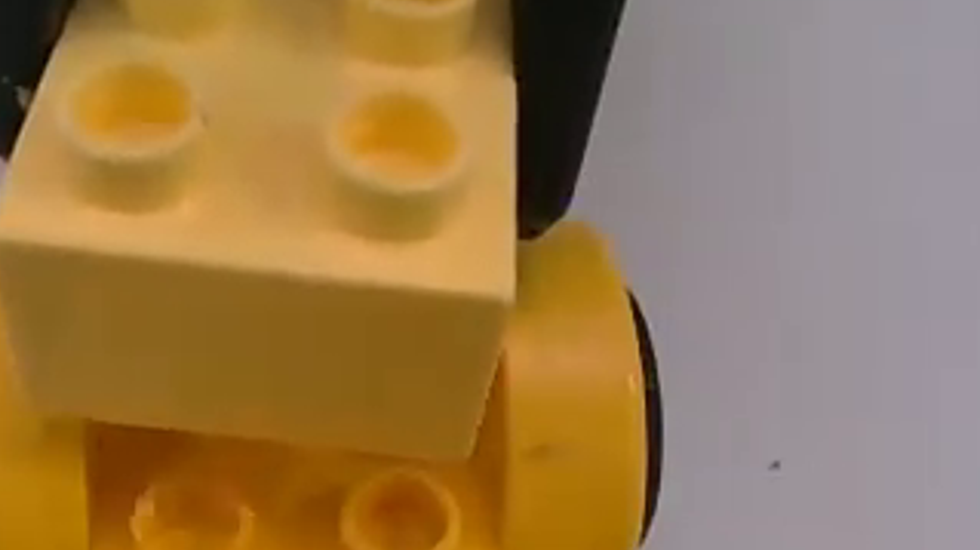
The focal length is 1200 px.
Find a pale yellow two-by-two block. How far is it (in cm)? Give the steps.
Pixel: (256, 170)
Endpoints: (13, 152), (514, 207)
Size in the image = √((514 − 13)² + (207 − 152)²) = 504 px
Physical size ≈ 3.3 cm
Distance from the camera = focal length × physical size ÷ size in the image = 1200 × 3.3 ÷ 504 = 7.9 cm
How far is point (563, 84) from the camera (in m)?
0.08
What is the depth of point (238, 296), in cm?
7.6
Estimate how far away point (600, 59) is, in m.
0.08
